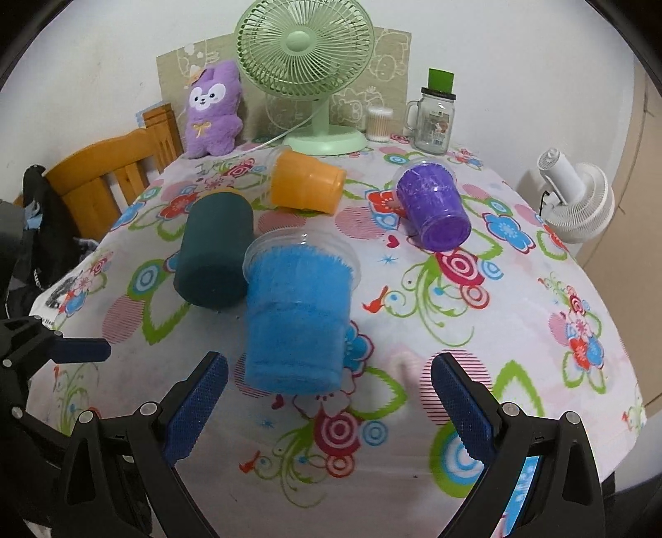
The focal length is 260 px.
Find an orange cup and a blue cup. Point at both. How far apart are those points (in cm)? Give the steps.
Orange cup: pixel (304, 182), depth ≈ 24.5 cm
Blue cup: pixel (302, 277), depth ≈ 13.0 cm
Difference in the image plane ≈ 10.1 cm
Depth difference = 24.5 - 13.0 = 11.5 cm
Total distance = √(difference in the image plane² + depth difference²) = √(10.1² + 11.5²) = 15.3 cm
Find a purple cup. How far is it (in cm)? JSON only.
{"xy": [424, 186], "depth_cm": 22.0}
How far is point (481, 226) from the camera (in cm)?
27.5
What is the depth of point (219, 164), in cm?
41.8
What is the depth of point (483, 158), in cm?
57.7
